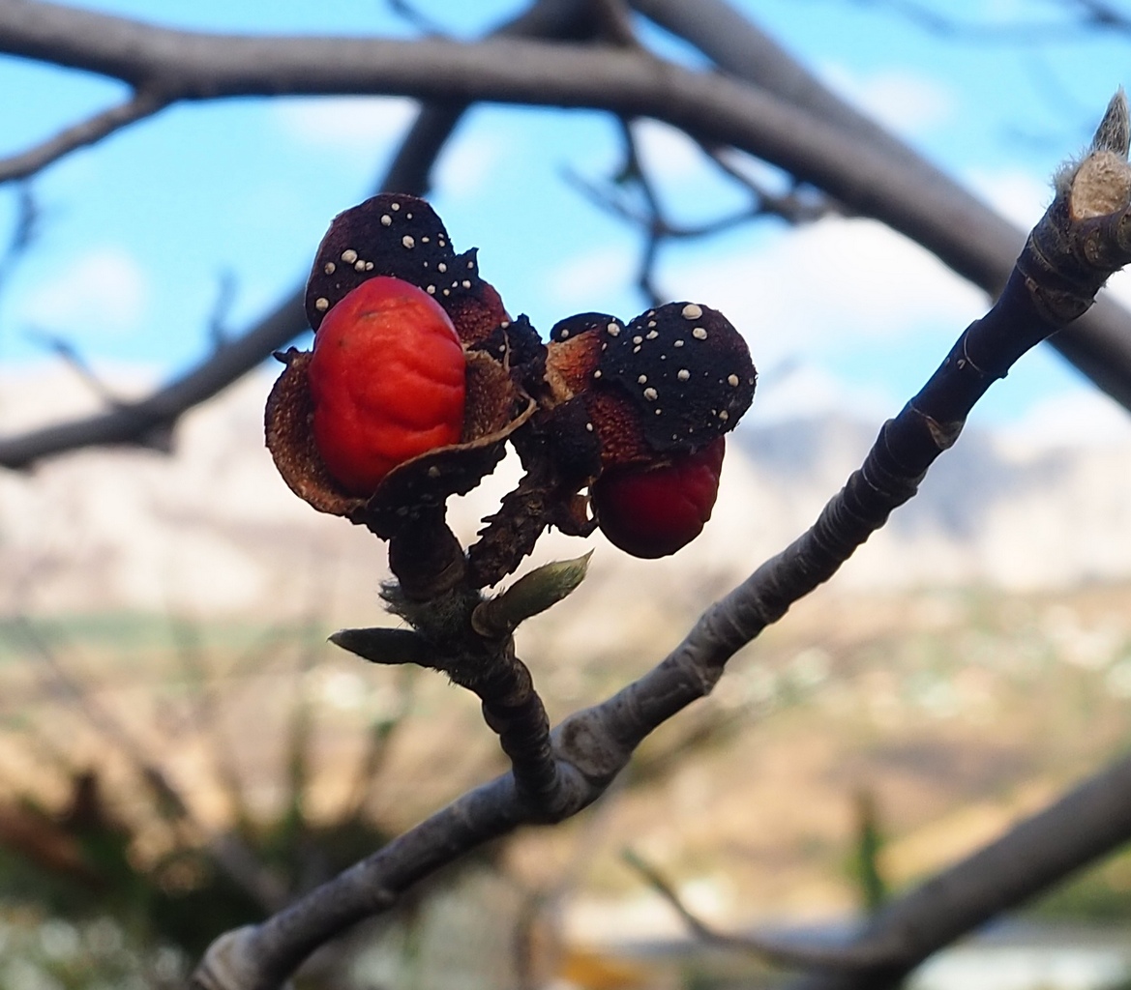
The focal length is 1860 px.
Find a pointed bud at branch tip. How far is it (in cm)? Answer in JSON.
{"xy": [529, 596], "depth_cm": 10.4}
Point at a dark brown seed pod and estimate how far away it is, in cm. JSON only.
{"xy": [408, 476], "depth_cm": 9.5}
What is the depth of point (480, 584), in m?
0.11
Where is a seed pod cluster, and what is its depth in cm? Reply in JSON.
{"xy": [491, 388], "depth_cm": 9.8}
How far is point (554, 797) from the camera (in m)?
0.12
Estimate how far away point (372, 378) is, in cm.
9.4
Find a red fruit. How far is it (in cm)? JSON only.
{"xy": [383, 382], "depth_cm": 9.4}
